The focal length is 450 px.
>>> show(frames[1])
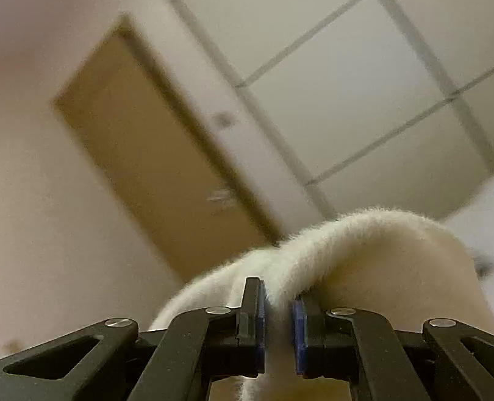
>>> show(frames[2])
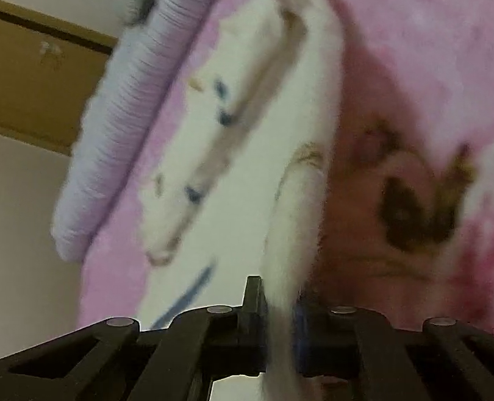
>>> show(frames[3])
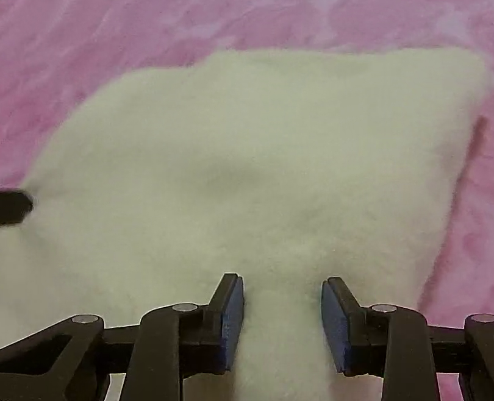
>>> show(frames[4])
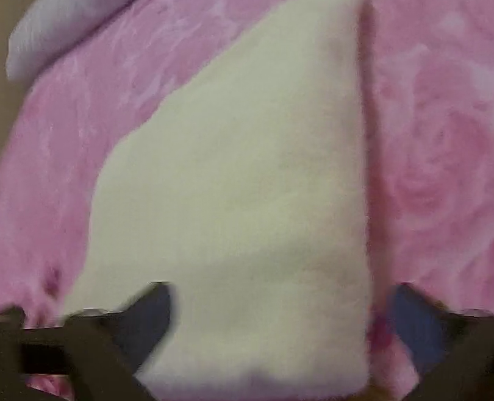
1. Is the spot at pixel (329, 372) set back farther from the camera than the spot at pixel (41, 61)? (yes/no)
No.
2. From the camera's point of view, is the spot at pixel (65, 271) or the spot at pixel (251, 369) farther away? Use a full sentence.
Of the spot at pixel (251, 369) and the spot at pixel (65, 271), the one with the larger depth is the spot at pixel (65, 271).
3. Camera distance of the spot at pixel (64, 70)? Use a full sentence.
Measured from the camera, the spot at pixel (64, 70) is 3.4 feet away.
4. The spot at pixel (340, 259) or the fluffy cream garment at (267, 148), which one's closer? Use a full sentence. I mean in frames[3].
Looking at the fluffy cream garment at (267, 148) and the spot at pixel (340, 259), the camera sits closer to the spot at pixel (340, 259).
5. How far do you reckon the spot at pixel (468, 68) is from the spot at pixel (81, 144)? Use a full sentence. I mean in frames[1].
distance from the spot at pixel (468, 68) to the spot at pixel (81, 144) is roughly 7.7 feet
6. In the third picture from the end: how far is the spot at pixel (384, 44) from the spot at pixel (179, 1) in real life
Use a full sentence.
distance from the spot at pixel (179, 1) to the spot at pixel (384, 44) is roughly 2.1 feet
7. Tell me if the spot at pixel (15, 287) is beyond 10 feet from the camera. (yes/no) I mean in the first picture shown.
No.
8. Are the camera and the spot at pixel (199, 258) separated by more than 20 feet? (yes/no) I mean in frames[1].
No.
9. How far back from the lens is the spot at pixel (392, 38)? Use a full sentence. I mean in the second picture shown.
From the lens, the spot at pixel (392, 38) is about 1.0 feet away.
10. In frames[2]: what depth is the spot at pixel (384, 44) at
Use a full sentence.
The spot at pixel (384, 44) appears at a camera distance of 1.0 feet.
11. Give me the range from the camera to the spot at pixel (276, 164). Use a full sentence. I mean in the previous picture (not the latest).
The distance between the camera and the spot at pixel (276, 164) comes out to 0.6 feet.
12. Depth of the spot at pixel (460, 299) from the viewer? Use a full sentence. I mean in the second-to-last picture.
The depth of the spot at pixel (460, 299) is 0.7 feet.
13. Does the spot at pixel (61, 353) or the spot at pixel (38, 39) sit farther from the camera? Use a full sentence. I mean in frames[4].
For the spot at pixel (61, 353) versus the spot at pixel (38, 39), the deeper object is the spot at pixel (38, 39).
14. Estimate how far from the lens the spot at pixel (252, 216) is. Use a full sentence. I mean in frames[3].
The distance from the camera to the spot at pixel (252, 216) is 0.6 feet.
